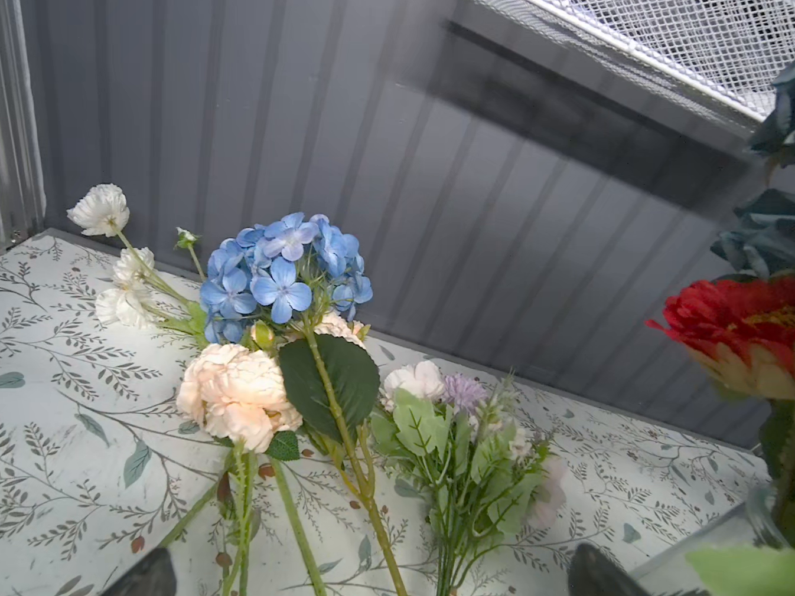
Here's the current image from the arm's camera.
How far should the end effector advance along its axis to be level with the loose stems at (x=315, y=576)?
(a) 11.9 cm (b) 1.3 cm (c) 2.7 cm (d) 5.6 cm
(a)
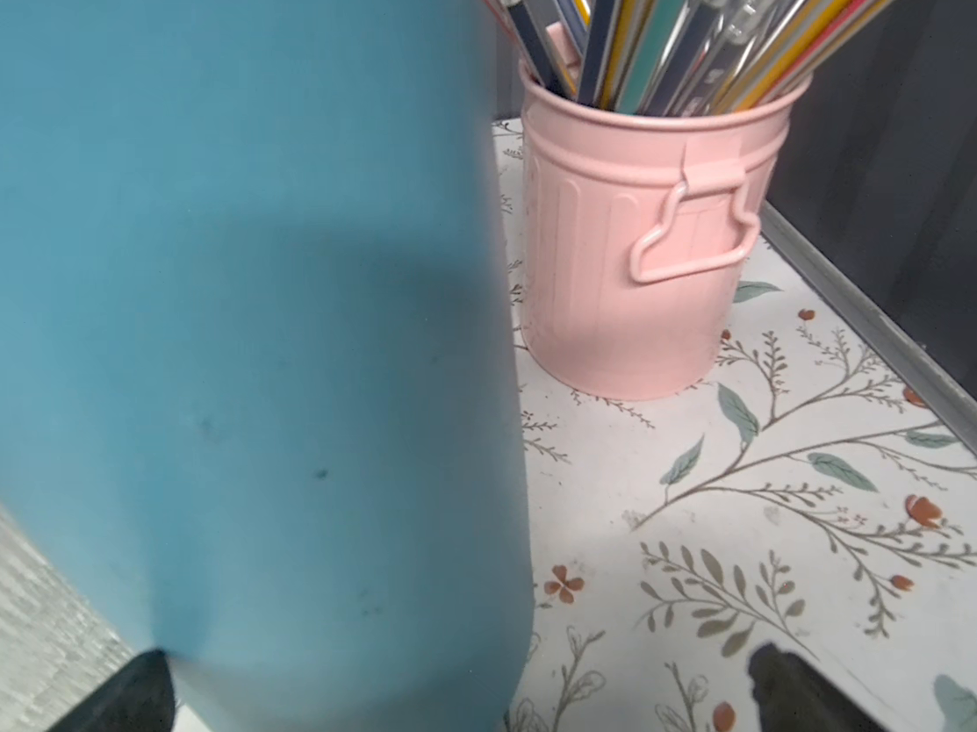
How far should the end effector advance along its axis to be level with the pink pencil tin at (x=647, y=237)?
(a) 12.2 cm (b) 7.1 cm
(a)
